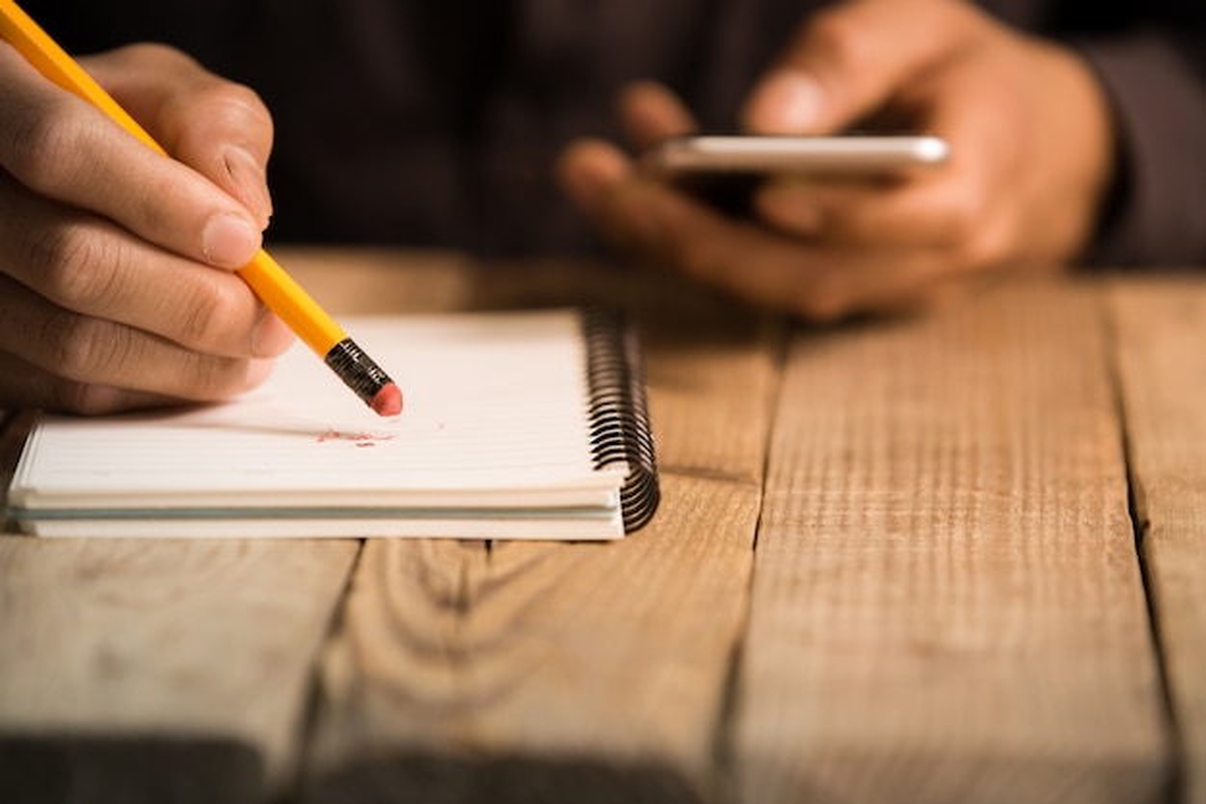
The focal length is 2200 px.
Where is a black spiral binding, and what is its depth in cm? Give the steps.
Pixel: (621, 411)
Edges: (600, 307), (640, 527)
Apparent span = √((640 - 600)² + (527 - 307)²) = 224 px
Real span ≈ 4.1 cm
Depth = focal length × real span / apparent span = 2200 × 4.1 / 224 = 40.3 cm
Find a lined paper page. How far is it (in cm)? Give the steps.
Pixel: (340, 444)
Edges: (22, 473), (582, 398)
Apparent span = √((582 - 22)² + (473 - 398)²) = 565 px
Real span ≈ 10.1 cm
Depth = focal length × real span / apparent span = 2200 × 10.1 / 565 = 39.3 cm
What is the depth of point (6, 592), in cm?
35.9
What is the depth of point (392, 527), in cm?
37.7
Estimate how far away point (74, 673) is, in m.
0.339
